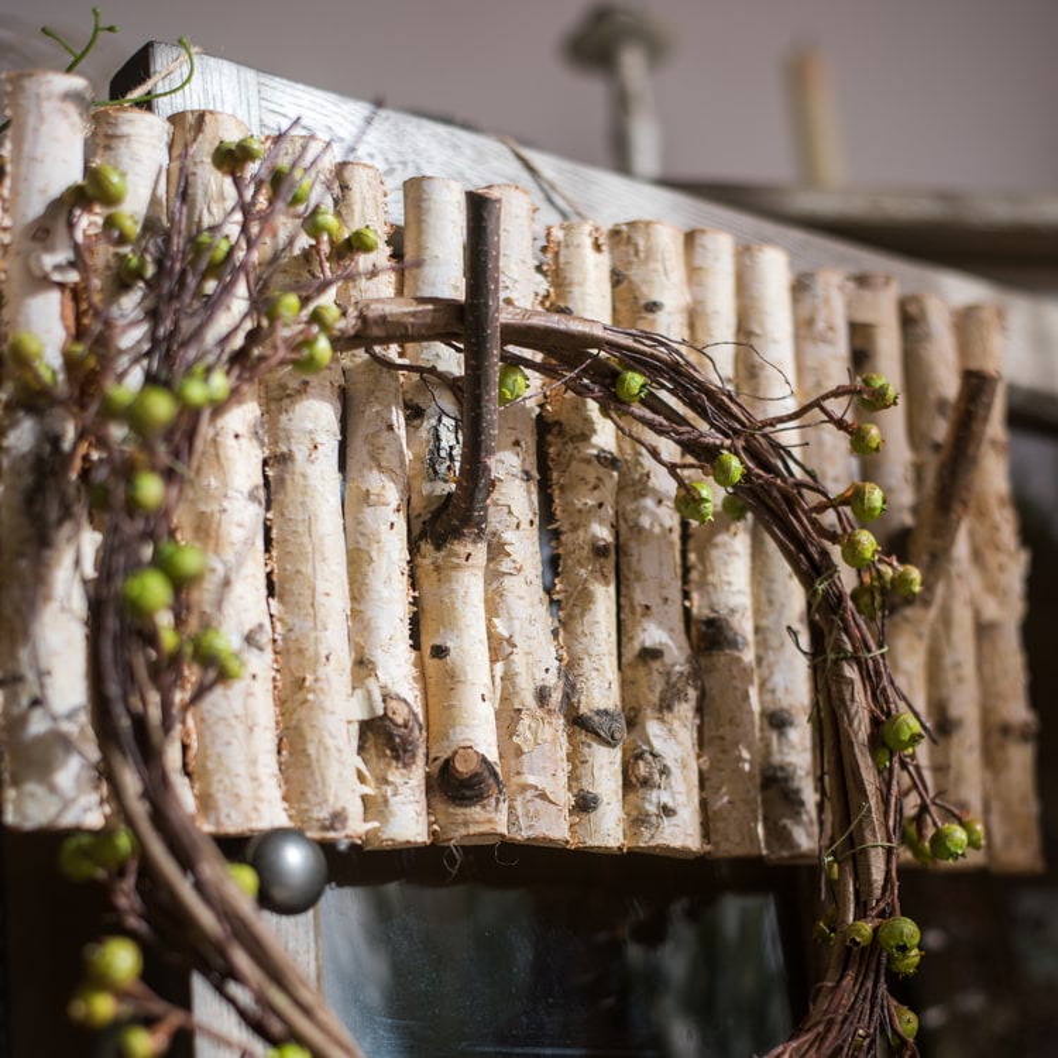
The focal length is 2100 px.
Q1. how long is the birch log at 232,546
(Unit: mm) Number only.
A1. 206

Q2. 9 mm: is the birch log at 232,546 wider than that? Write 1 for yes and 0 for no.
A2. 1

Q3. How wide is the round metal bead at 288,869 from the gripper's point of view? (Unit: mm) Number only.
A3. 24

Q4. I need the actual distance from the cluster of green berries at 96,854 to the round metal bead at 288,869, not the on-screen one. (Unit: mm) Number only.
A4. 64

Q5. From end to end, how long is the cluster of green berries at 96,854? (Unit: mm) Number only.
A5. 21

